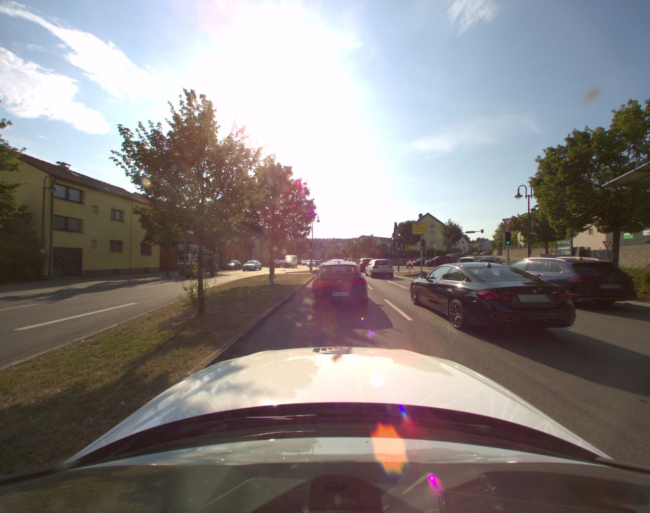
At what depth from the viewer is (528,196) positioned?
60.1 ft

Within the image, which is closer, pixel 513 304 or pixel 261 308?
pixel 513 304

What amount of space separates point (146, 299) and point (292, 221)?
908 cm

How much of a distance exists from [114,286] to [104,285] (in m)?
1.32

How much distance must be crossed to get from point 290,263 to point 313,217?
31.8 m

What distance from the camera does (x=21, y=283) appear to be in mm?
14737

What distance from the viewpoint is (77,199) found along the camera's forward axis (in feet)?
62.0

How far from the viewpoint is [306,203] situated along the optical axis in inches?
662

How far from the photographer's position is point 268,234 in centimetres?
1516

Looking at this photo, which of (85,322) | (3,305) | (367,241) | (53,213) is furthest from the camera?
(367,241)

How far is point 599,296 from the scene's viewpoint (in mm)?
6465

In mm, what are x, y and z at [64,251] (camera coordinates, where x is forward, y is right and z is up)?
(17666, -19291, 262)

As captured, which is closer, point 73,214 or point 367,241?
point 73,214

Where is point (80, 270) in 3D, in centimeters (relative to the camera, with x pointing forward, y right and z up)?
(1867, -1912, -115)

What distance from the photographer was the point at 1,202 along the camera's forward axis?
11077 mm

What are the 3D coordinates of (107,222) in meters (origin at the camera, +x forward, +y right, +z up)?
(20.78, -18.96, 2.78)

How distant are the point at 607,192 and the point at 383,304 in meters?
16.4

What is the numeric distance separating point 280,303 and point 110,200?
899 inches

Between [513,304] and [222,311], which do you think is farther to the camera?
[222,311]

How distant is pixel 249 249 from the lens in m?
54.6

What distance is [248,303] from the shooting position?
24.7 ft

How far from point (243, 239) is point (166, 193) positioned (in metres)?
49.1

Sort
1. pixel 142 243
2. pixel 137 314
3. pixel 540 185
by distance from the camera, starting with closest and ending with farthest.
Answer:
pixel 137 314 < pixel 540 185 < pixel 142 243
